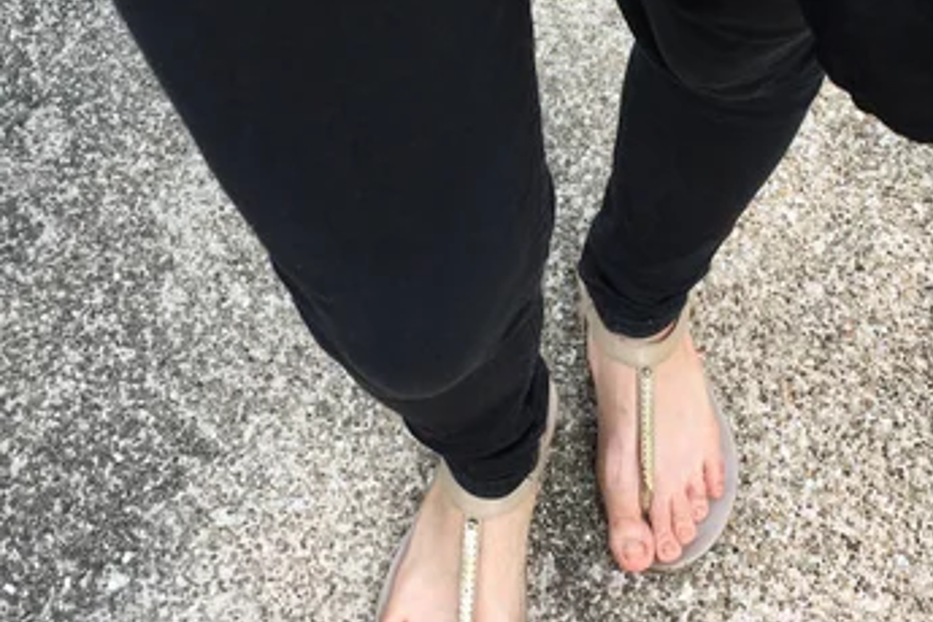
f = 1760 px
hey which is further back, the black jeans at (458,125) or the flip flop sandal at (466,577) The flip flop sandal is more distant.
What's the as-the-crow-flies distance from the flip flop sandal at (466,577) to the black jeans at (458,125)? approx 17.6 in
